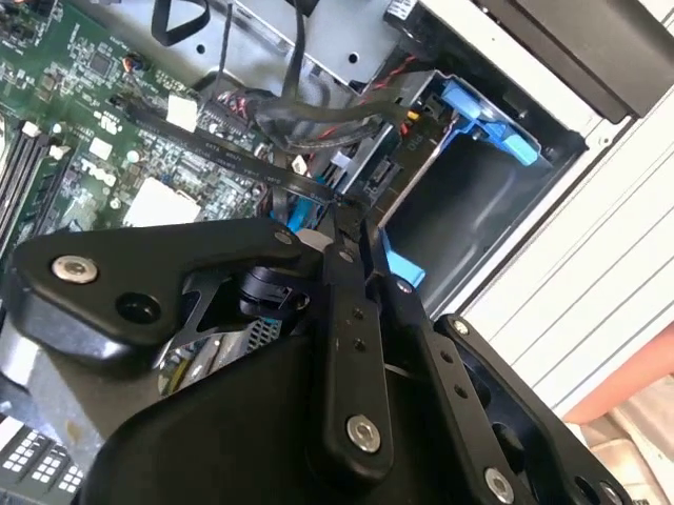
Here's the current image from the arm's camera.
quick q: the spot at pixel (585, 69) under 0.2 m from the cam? Yes.
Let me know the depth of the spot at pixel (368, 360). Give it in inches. 3.2
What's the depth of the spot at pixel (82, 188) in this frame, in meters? 0.311
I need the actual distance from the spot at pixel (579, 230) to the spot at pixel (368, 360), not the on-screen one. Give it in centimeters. 35.0
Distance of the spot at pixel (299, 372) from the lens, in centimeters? 8.0
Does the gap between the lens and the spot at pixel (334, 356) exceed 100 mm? No.
